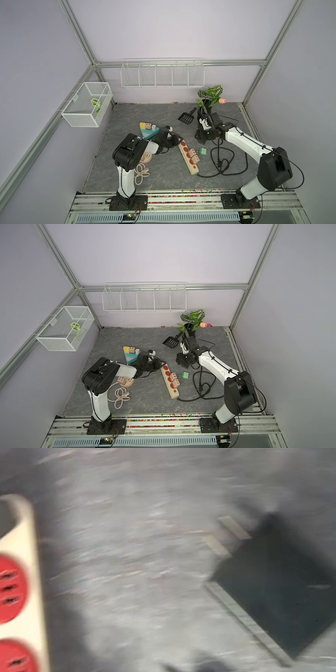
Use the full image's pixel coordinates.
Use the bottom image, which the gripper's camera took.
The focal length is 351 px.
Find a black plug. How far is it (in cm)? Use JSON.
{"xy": [286, 586], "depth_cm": 15.9}
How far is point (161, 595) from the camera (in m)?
0.206
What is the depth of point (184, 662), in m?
0.202
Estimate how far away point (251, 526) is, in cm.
19.1
